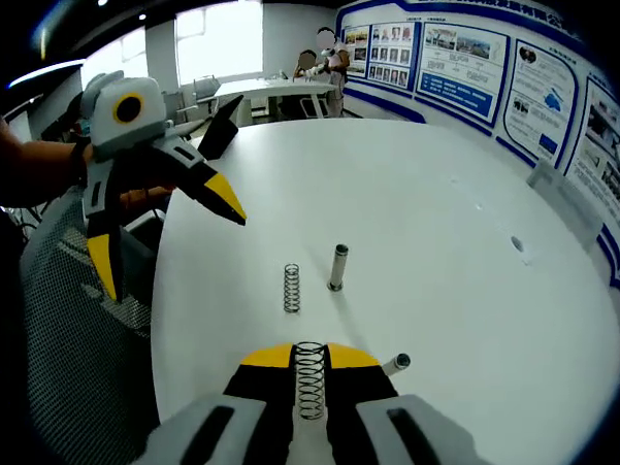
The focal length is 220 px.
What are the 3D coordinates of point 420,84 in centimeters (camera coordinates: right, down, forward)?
(138.4, -190.6, 201.7)

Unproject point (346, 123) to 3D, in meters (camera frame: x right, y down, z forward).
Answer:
(0.124, -0.382, 0.683)

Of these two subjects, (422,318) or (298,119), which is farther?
(298,119)

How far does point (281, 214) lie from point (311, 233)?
0.184ft

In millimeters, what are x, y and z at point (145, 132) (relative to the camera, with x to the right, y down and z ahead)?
(-149, -93, 140)

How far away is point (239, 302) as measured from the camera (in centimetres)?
20.9

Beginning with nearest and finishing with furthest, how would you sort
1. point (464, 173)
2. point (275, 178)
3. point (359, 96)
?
point (275, 178)
point (464, 173)
point (359, 96)

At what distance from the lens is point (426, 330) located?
0.186m

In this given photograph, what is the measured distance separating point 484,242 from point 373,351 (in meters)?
0.276

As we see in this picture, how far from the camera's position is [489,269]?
24.1 centimetres

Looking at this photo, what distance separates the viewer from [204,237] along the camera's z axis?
274mm

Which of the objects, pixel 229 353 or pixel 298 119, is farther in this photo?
pixel 298 119

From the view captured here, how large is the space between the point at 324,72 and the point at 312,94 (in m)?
0.586

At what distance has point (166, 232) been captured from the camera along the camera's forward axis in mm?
280

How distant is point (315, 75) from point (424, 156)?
238.3 centimetres

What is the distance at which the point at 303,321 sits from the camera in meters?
0.197

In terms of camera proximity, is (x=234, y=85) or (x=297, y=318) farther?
(x=234, y=85)

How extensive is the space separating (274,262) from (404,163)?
395 millimetres

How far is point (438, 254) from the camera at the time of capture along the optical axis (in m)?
0.263

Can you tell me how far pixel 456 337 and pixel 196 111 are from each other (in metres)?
4.720

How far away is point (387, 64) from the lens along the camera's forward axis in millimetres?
2380

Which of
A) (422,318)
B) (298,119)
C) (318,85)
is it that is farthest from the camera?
(298,119)

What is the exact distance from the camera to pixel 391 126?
0.715 meters
